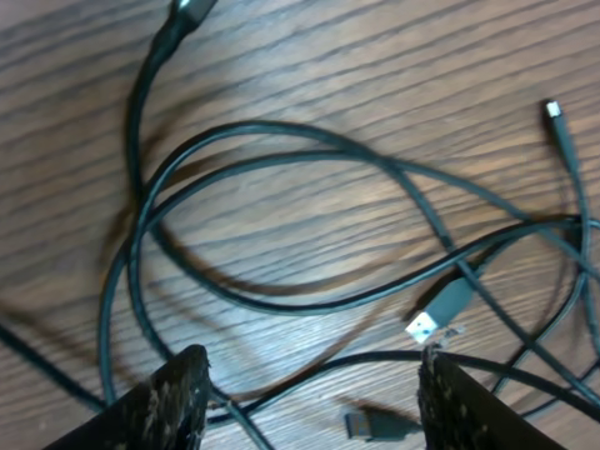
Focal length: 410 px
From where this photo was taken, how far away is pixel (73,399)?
17.5 centimetres.

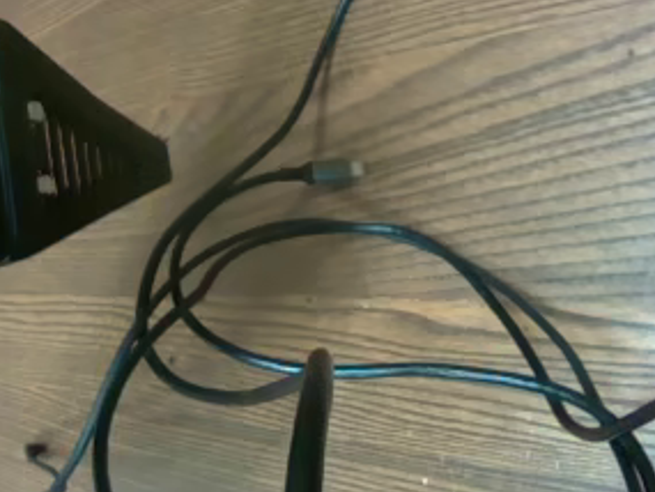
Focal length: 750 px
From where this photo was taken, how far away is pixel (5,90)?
20.2 centimetres.

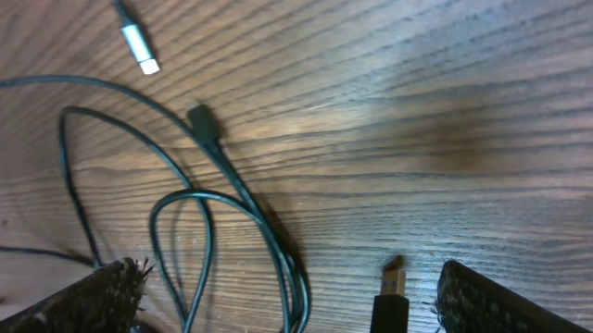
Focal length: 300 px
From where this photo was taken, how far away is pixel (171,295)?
21.7 centimetres.

